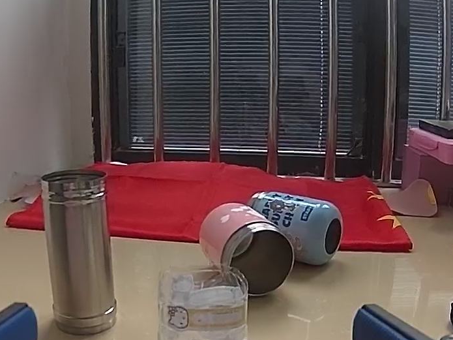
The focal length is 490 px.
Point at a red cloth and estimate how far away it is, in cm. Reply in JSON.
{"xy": [195, 199], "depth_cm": 83.2}
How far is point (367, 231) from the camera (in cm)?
69.8
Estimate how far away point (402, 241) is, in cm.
65.0
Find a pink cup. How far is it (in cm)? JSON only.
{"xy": [248, 241], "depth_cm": 50.7}
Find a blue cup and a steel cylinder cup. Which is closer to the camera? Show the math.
Blue cup: pixel (300, 218), depth ≈ 58.5 cm
Steel cylinder cup: pixel (78, 251), depth ≈ 42.9 cm
Depths: 42.9 < 58.5
Answer: steel cylinder cup
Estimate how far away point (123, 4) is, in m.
1.133
